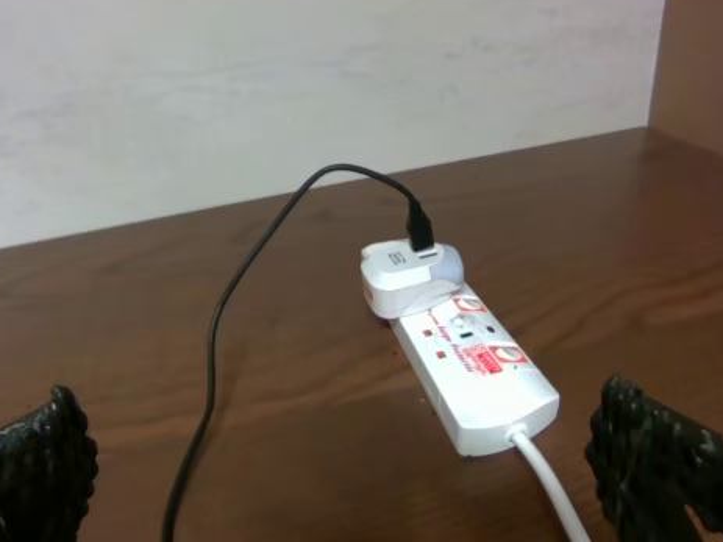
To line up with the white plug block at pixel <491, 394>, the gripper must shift right.
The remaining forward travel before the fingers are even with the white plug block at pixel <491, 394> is 15 centimetres.
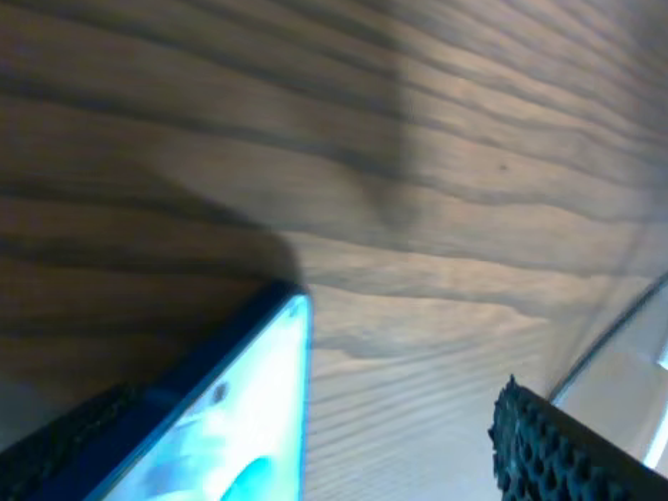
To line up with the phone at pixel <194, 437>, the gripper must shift left.
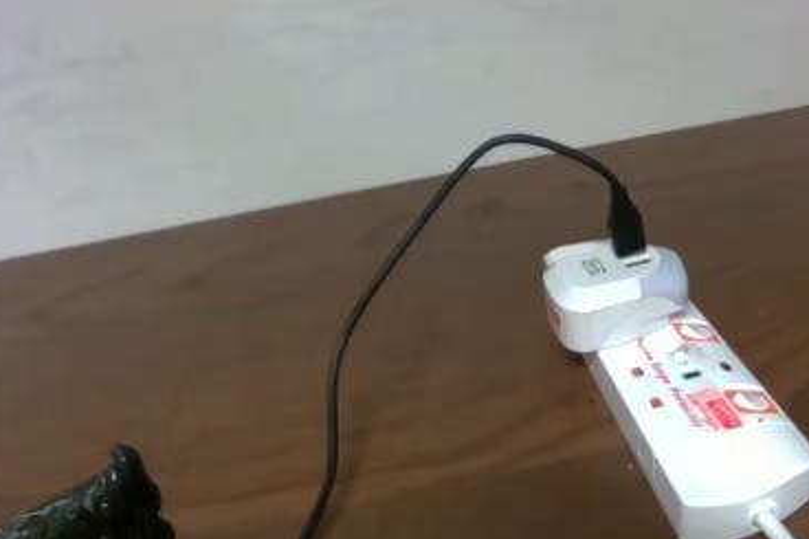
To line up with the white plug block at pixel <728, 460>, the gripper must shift right.
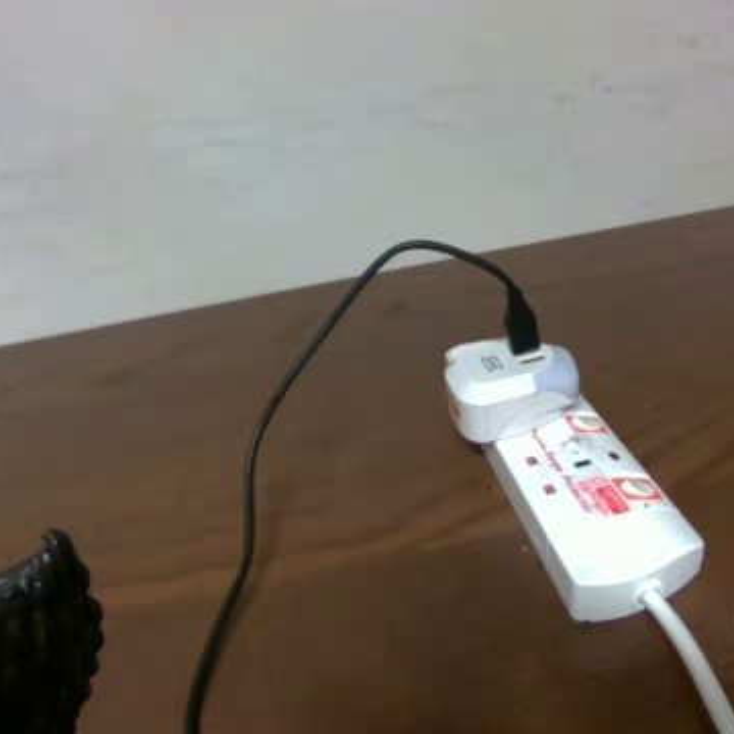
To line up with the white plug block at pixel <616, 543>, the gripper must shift right.
